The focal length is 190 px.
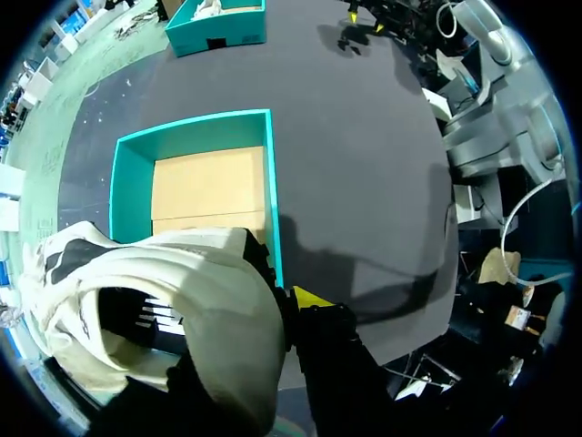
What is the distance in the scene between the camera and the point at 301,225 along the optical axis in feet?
1.340

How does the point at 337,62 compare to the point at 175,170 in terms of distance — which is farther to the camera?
the point at 337,62

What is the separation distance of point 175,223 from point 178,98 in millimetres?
342

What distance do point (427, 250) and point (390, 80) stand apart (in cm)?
57.7

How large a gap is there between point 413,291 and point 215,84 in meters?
0.796

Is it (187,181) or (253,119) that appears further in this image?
(187,181)

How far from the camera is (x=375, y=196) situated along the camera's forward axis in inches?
16.94

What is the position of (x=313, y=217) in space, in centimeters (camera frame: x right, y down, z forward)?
(6.2, -0.1, 41.2)

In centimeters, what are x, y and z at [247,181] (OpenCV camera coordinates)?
(-7.7, -7.6, 39.7)

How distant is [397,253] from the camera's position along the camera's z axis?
0.429 meters

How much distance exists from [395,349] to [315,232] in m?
0.465

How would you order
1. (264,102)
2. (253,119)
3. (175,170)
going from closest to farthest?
1. (253,119)
2. (175,170)
3. (264,102)

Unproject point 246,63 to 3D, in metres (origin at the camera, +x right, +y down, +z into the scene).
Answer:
(-0.108, -0.449, 0.419)

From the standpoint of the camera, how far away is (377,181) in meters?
0.433

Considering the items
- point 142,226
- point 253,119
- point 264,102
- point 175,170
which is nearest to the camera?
point 253,119

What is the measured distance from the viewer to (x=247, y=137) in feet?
1.162

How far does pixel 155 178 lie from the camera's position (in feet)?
1.230

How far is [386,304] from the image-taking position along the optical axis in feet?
1.377

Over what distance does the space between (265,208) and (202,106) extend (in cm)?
31.7

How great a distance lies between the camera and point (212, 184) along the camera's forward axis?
0.390m

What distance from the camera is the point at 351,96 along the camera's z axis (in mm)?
443

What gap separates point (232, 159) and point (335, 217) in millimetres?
258
